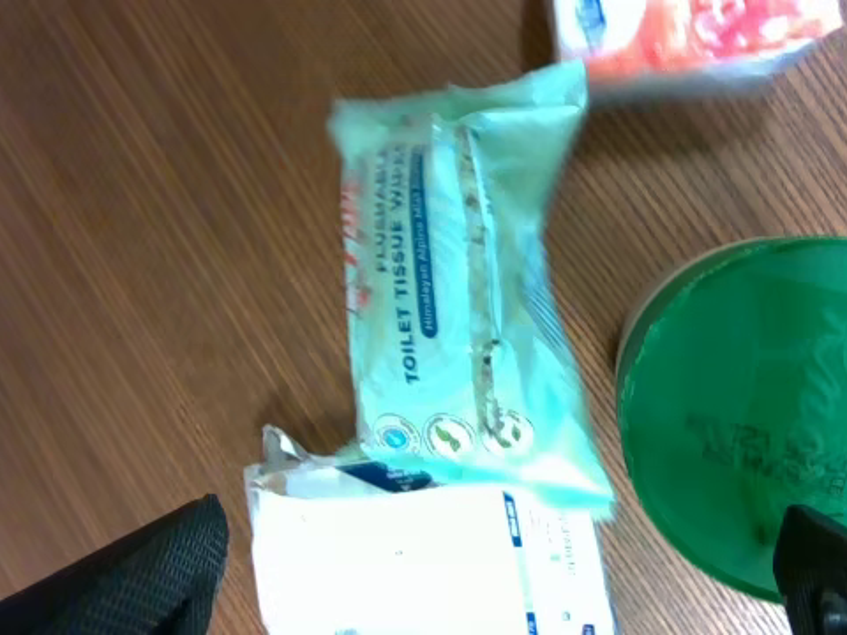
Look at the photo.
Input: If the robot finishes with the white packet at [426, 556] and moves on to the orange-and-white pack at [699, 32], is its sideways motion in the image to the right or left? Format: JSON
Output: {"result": "right"}
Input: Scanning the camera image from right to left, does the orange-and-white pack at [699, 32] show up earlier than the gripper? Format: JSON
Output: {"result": "yes"}
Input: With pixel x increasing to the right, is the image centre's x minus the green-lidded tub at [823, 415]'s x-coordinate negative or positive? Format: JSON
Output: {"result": "negative"}
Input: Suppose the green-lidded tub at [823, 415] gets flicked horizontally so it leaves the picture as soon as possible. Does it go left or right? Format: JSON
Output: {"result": "right"}
